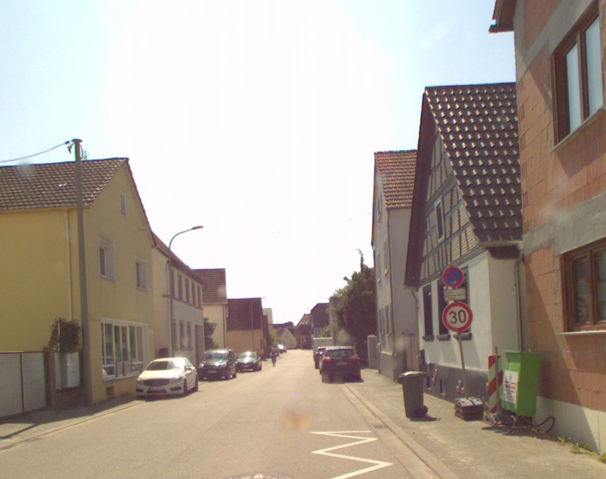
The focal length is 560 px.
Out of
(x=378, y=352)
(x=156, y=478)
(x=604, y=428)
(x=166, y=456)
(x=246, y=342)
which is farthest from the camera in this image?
(x=246, y=342)

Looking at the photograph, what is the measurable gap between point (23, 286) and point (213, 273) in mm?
44208

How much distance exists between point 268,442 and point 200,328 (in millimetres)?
30652

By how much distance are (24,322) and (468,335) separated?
1458 cm

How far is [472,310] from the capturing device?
1176cm

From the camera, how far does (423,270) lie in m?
16.7

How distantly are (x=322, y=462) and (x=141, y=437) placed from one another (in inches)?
171

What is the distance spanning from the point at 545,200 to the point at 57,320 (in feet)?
51.1

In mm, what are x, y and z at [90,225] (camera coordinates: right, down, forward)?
(-7364, -421, 19502)

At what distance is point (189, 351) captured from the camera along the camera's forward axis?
3370cm

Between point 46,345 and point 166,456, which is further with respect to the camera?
point 46,345

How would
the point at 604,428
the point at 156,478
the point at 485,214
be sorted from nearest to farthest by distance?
the point at 156,478 → the point at 604,428 → the point at 485,214

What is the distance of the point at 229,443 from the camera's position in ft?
28.7

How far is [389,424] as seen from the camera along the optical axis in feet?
34.4

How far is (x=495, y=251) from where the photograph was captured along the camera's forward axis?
36.0ft

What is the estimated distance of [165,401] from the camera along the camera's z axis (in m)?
18.1

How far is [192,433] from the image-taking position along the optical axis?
32.8 feet

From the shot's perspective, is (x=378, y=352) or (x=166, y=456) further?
(x=378, y=352)

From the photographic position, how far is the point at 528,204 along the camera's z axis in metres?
9.98

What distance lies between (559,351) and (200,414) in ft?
27.6

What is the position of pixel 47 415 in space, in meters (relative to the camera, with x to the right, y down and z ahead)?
(-6.87, 4.64, 14.16)

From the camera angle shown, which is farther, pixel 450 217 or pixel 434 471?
pixel 450 217

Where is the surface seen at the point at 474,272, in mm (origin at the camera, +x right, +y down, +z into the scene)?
(3454, 706, 11463)
